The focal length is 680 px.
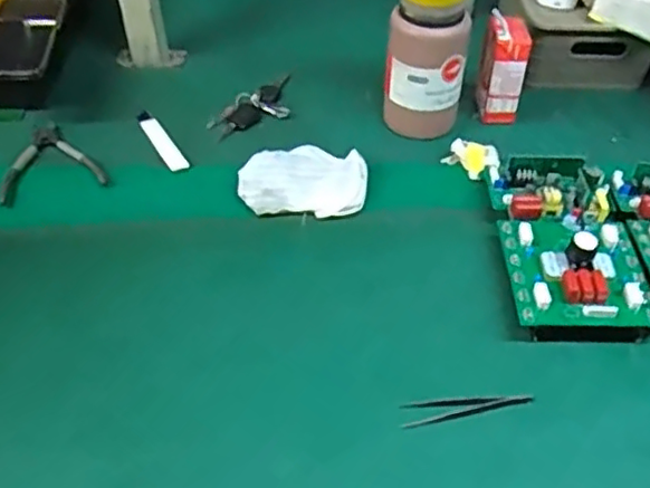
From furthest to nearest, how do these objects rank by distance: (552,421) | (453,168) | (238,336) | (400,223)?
(453,168), (400,223), (238,336), (552,421)

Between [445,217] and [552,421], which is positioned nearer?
[552,421]

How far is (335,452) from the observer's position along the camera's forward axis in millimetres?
507

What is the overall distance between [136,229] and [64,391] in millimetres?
195

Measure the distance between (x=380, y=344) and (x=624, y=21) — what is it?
0.52 metres

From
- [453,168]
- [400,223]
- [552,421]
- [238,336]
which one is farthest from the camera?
[453,168]

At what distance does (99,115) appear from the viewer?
2.744 ft

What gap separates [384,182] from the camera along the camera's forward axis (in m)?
0.76

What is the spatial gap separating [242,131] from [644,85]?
0.53 meters

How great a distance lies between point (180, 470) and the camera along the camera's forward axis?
492 mm

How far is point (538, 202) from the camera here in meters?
0.67

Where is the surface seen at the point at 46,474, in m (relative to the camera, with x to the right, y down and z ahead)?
(-0.204, 0.169, 0.495)

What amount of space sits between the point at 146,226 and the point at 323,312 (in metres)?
0.22

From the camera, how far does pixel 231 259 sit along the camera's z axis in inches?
25.79

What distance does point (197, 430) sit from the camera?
514mm

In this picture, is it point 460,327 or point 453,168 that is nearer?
point 460,327

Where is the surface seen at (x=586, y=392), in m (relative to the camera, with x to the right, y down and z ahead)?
(0.215, 0.122, 0.540)

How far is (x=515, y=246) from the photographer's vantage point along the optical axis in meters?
0.64

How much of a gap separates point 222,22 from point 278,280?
547 mm

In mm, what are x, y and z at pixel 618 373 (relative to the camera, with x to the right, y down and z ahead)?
(247, 109, 552)

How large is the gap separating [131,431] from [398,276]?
27.5cm

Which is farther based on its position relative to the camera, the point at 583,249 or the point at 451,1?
the point at 451,1

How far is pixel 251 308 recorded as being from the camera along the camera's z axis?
596 mm
